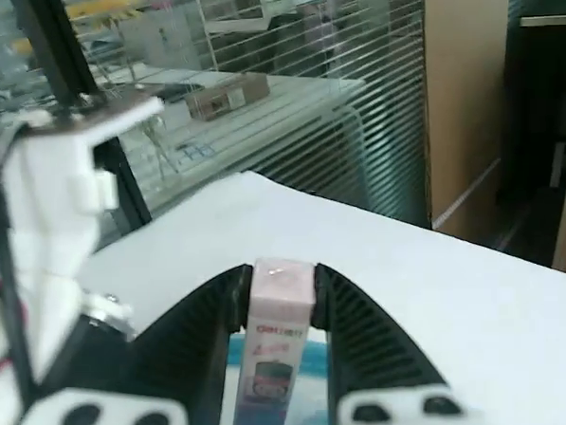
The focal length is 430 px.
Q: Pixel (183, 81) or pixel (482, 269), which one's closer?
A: Pixel (482, 269).
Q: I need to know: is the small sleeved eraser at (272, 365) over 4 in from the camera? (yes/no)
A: Yes.
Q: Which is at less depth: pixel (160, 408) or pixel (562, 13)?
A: Pixel (160, 408).
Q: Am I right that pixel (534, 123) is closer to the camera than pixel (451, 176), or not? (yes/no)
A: No.
